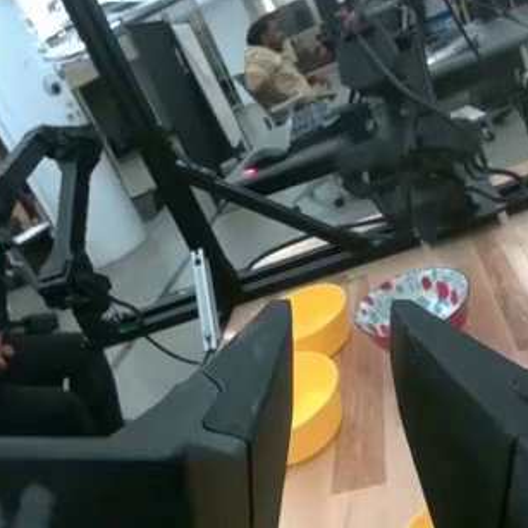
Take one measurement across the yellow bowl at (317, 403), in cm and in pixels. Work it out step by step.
True span ≈ 9.3 cm
Edge pixels: (313, 454), (320, 355)
Apparent span = sqrt((320 - 313)^2 + (454 - 355)^2) = 99 px
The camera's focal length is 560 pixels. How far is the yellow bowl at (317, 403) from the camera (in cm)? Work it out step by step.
Depth = focal length * true span / apparent span = 560 * 9.3 / 99 = 52.6 cm
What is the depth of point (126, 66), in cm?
77.2
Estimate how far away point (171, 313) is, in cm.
90.7
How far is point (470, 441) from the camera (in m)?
0.07
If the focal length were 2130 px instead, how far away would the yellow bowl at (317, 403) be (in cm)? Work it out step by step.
Depth = focal length * true span / apparent span = 2130 * 9.3 / 99 = 200.1 cm
